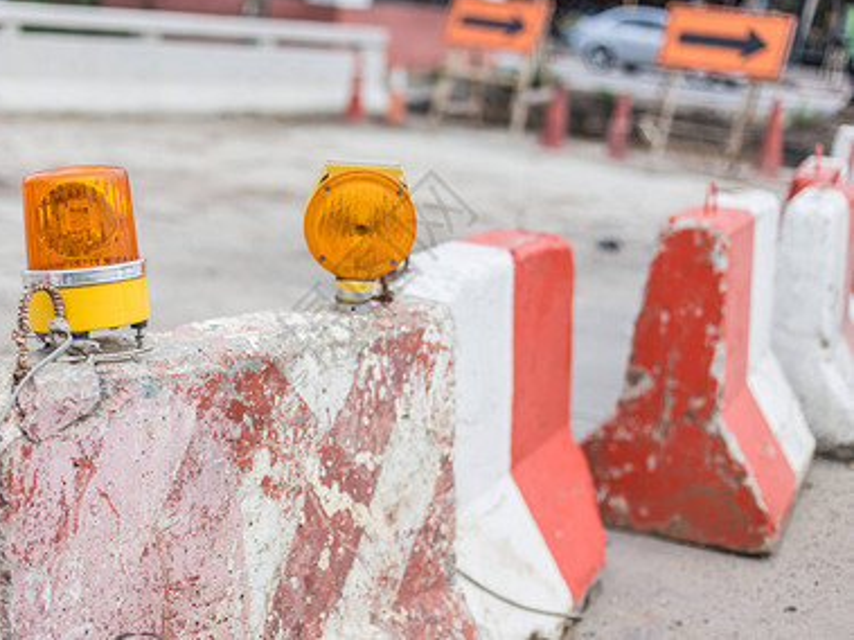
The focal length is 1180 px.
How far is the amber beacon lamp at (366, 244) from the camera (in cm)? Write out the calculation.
Edge pixels: (355, 164), (355, 306)
Real size ≈ 29.7 cm
Size in the image = 306 - 164 = 142 px
Distance from the camera = focal length × real size / size in the image = 1180 × 29.7 / 142 = 246.8 cm
